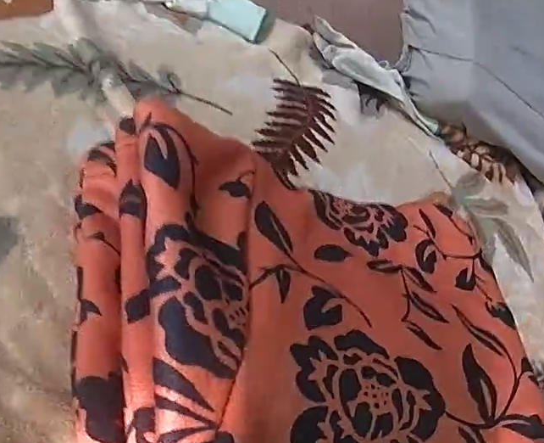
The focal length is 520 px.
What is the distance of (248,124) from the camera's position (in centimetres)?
36.0

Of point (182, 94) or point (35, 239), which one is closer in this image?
point (35, 239)

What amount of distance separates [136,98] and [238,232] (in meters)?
0.161

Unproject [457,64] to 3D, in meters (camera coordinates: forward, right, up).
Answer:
(0.485, 0.189, 0.165)

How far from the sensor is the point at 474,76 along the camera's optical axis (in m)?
0.481

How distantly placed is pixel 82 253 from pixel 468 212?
1.299 feet

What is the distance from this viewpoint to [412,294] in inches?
9.54

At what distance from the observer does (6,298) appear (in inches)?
6.82

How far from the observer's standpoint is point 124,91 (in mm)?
293

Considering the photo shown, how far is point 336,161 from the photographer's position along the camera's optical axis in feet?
1.292

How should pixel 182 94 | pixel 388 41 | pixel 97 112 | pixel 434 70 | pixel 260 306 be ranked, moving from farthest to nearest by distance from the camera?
1. pixel 388 41
2. pixel 434 70
3. pixel 182 94
4. pixel 97 112
5. pixel 260 306

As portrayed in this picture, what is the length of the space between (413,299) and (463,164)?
0.349 meters

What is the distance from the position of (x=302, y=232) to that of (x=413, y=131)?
0.358m

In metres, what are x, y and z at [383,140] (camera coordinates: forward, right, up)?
(0.475, 0.104, 0.078)

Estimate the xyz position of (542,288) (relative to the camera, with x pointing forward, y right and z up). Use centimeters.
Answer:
(47.9, 27.9, -4.5)

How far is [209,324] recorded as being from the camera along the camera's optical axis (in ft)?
0.454

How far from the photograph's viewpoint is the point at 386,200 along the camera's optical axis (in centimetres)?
39.9

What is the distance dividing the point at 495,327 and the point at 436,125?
33.4cm

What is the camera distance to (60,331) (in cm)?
17.6

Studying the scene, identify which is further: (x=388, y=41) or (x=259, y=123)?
(x=388, y=41)

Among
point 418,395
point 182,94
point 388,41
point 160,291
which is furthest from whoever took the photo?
point 388,41

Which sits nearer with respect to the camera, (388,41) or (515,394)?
(515,394)

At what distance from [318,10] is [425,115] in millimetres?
157
